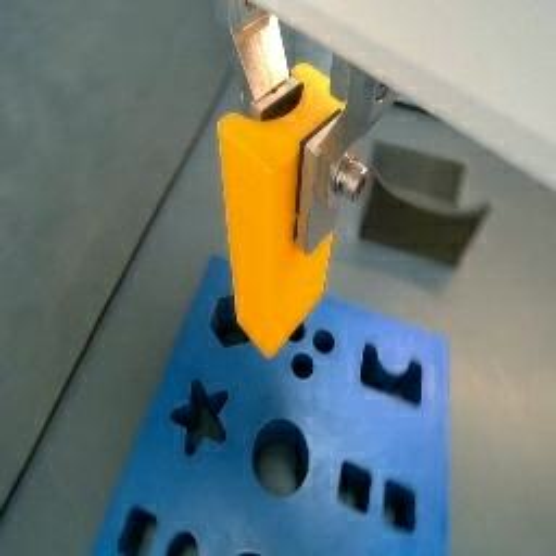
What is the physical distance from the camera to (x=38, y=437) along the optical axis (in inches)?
11.71

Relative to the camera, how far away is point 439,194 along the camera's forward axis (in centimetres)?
44.0

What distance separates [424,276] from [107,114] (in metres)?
0.386

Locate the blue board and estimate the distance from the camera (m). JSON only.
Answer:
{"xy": [235, 461], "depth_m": 0.251}

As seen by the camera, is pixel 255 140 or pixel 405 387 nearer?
pixel 255 140

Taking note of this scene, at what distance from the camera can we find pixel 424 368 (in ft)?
0.947

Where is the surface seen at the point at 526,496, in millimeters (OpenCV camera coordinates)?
(220, 140, 291)

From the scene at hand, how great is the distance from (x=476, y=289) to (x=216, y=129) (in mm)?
384

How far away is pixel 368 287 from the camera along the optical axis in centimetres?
38.6

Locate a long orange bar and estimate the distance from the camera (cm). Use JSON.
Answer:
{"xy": [272, 229], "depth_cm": 12.9}

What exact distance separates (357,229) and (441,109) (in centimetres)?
36.5

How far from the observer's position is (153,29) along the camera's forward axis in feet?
1.419

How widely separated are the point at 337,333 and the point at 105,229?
25.8 centimetres

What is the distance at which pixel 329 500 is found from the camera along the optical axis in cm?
24.1

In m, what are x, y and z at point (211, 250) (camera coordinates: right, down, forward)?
(-0.071, -0.026, 0.403)

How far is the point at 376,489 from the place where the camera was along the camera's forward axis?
245mm

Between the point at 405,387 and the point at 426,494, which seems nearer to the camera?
the point at 426,494

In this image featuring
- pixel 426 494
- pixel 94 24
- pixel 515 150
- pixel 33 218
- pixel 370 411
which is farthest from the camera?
pixel 94 24

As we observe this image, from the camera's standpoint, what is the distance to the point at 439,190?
439mm
